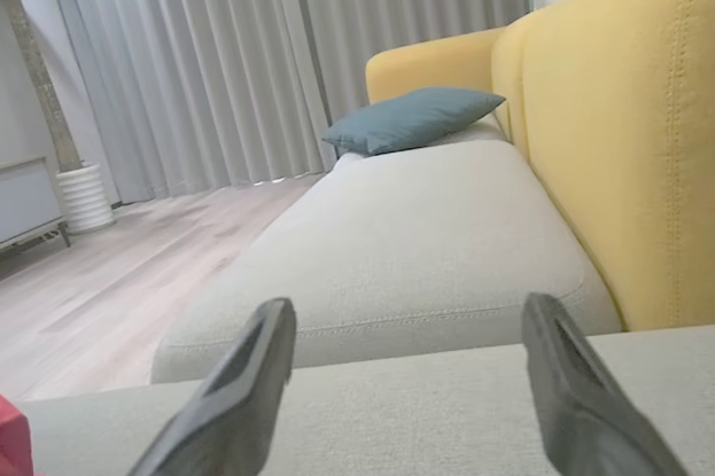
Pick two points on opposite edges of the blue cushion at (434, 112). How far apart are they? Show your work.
True size ≈ 52.0 cm
Edge pixels: (336, 145), (491, 94)
Size in pixels = √((491 - 336)² + (145 - 94)²) = 163 px
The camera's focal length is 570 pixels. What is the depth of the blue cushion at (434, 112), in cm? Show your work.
Depth = focal length · true size / size in pixels = 570 · 52.0 / 163 = 181.8 cm
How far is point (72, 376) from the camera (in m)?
1.455
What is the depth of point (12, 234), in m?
2.680
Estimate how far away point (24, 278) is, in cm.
256.2
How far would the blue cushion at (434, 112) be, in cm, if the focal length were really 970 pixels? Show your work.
Depth = focal length · true size / size in pixels = 970 · 52.0 / 163 = 309.4 cm
